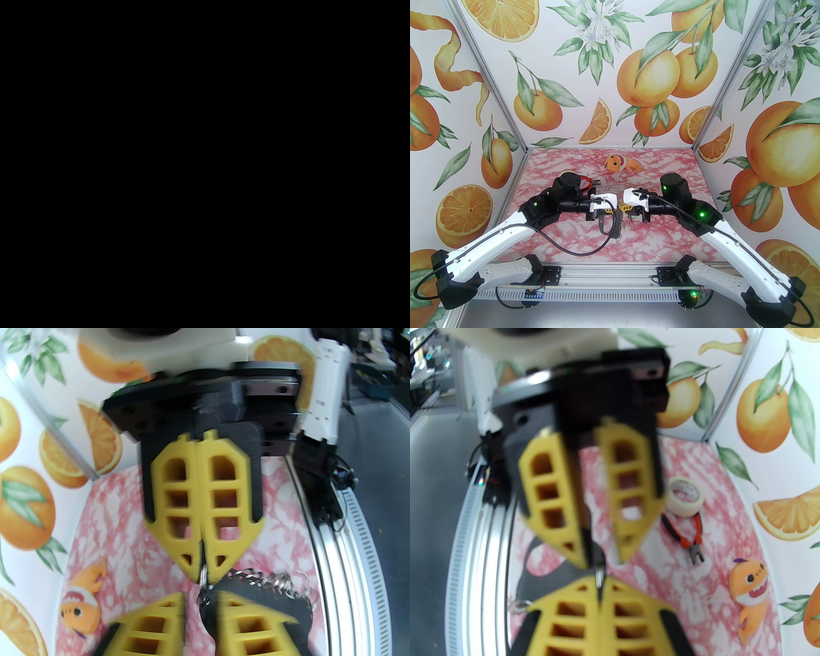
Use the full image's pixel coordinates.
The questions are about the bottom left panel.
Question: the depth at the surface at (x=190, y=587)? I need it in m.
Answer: 0.411 m.

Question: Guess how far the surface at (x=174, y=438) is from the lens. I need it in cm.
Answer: 8.5 cm.

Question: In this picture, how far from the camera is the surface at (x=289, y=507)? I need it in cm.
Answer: 44.4 cm.

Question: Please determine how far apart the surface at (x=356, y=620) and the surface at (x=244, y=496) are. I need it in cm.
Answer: 37.9 cm.

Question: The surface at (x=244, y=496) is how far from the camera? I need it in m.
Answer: 0.082 m.

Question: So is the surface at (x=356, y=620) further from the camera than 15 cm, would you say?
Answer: Yes.

